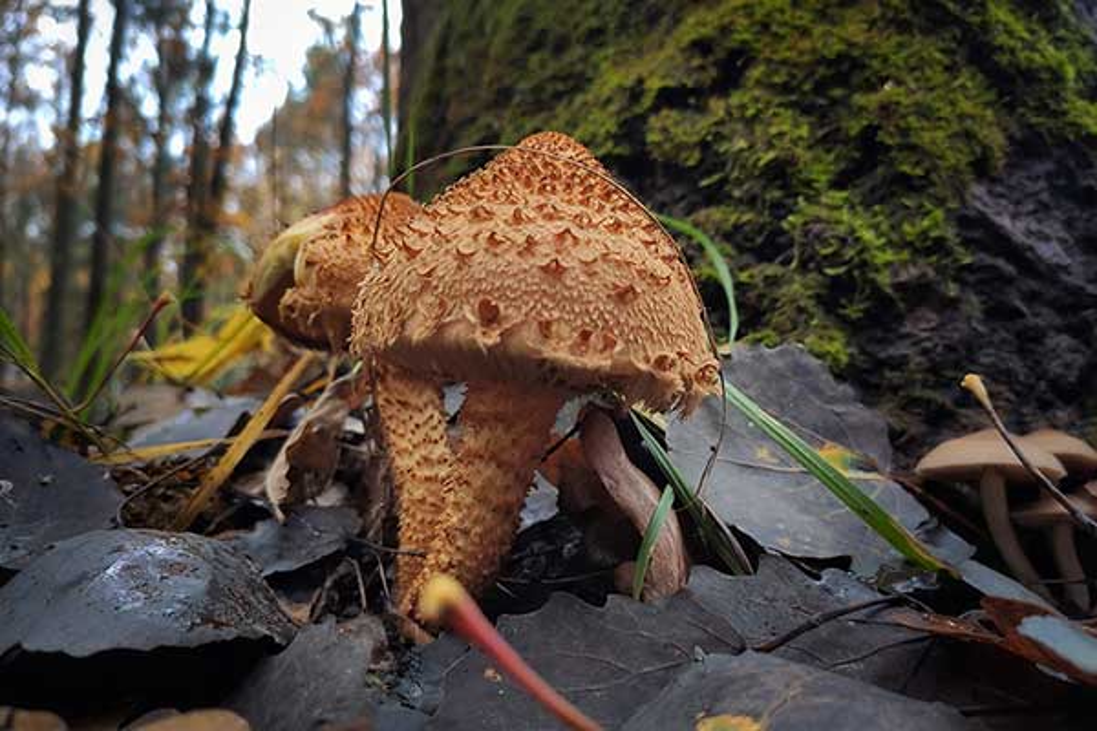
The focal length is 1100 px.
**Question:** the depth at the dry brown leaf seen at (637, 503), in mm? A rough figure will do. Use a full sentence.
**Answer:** The dry brown leaf seen at (637, 503) is at a depth of 222 mm.

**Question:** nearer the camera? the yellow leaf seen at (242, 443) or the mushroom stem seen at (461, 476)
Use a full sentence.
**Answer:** Weighing the yellow leaf seen at (242, 443) against the mushroom stem seen at (461, 476) for camera distance, the nearer is the mushroom stem.

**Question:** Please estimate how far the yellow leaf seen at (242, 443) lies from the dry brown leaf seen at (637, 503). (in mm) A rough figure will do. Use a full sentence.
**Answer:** The distance separating the yellow leaf seen at (242, 443) and the dry brown leaf seen at (637, 503) is roughly 114 mm.

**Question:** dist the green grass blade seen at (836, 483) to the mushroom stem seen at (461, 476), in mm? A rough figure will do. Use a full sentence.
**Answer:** The segment joining the green grass blade seen at (836, 483) and the mushroom stem seen at (461, 476) has a length of 74 mm.

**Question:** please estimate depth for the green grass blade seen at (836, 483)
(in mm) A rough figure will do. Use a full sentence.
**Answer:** The picture puts the green grass blade seen at (836, 483) at a depth of 216 mm.

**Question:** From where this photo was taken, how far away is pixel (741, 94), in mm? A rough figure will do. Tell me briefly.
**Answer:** Pixel (741, 94) sits 335 mm from the camera.

